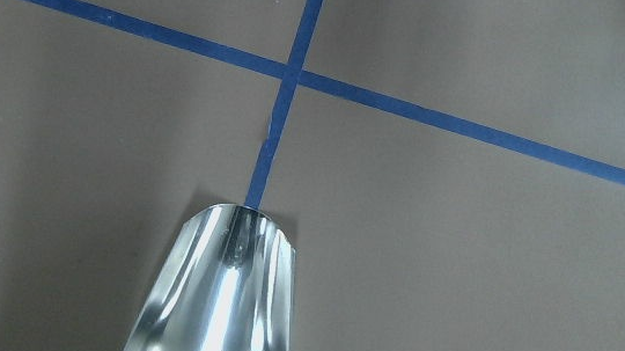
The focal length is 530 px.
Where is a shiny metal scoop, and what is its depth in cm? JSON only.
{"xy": [211, 329], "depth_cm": 31.5}
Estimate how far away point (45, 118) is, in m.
0.330
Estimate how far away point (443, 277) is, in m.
0.355
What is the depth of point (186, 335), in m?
0.312
